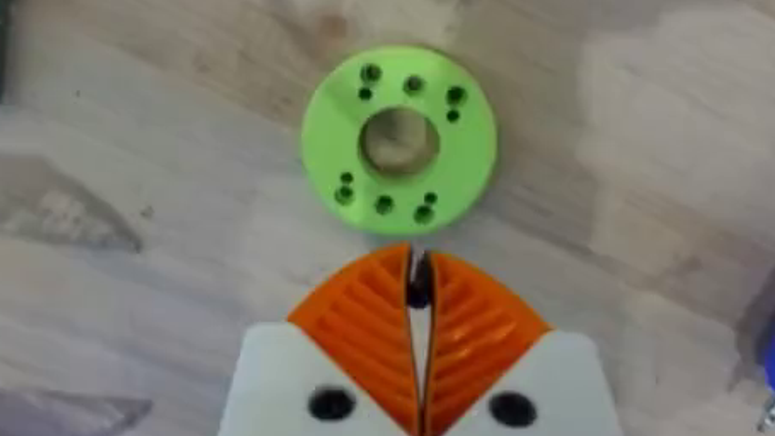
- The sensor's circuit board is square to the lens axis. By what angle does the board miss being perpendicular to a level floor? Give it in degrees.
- ~70°.
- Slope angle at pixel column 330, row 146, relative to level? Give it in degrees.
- ~5°.
